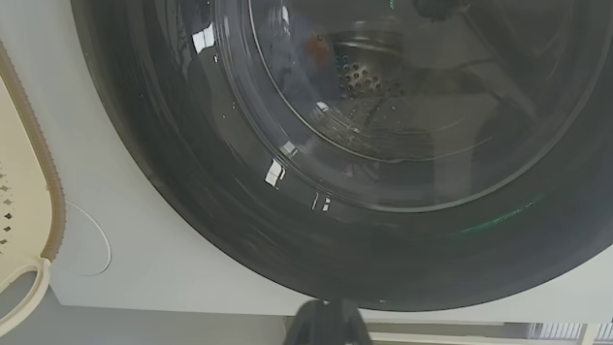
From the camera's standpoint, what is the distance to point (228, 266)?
50.1 cm

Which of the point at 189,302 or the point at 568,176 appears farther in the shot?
the point at 189,302

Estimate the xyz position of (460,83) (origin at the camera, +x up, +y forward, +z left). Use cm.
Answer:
(7.4, 39.9, -13.0)

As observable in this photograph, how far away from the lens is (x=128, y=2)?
13.96 inches

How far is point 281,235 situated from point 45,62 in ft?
0.830

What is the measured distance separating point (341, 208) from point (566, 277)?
0.224 metres

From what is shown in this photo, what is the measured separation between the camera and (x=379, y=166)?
17.02 inches

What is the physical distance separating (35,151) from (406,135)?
335mm

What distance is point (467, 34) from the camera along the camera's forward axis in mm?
384

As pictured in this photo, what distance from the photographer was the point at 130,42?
366mm

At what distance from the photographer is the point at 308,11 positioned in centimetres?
40.7

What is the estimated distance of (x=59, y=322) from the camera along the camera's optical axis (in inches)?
24.00

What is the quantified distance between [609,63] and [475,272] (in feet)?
0.630

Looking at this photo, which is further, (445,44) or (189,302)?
(189,302)

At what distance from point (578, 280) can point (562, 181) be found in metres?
0.124

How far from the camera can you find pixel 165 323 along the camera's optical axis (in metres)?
0.851

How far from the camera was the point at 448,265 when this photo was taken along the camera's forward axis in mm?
401

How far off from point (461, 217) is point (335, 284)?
0.420 ft

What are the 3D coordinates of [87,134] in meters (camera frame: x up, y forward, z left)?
(0.034, 0.459, 0.202)

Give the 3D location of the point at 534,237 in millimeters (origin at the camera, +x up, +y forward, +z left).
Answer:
(-54, 376, -190)
